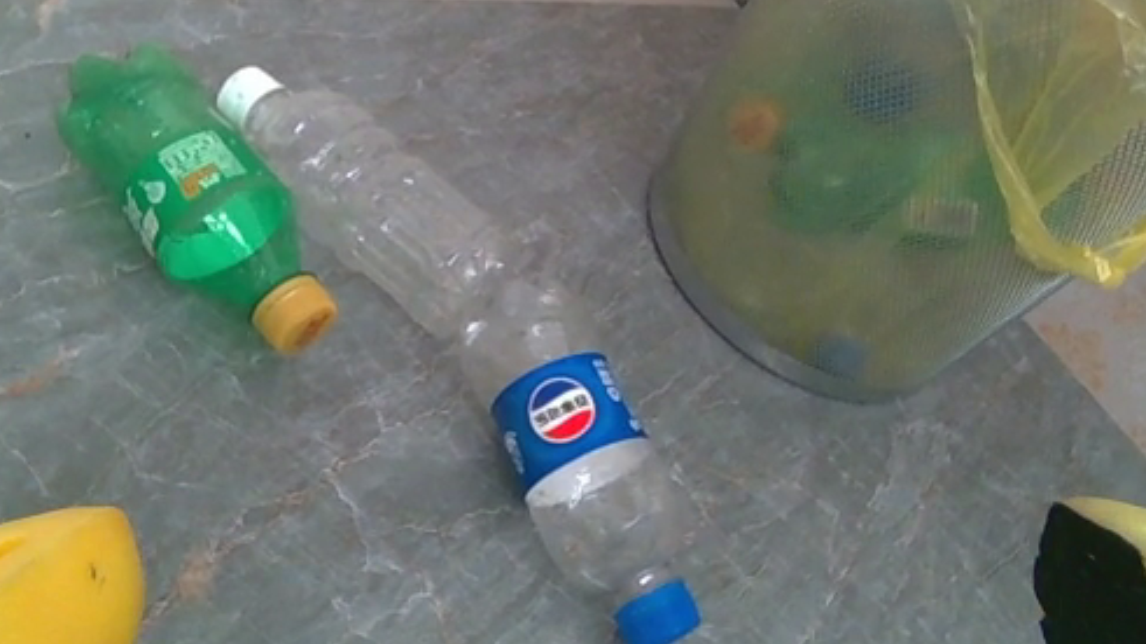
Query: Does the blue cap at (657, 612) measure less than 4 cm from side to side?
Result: Yes.
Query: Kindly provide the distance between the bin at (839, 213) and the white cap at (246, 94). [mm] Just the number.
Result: 290
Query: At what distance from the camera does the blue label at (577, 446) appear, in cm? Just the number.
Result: 36.0
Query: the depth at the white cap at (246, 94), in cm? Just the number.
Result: 44.1
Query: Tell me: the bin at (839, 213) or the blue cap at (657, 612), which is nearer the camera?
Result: blue cap
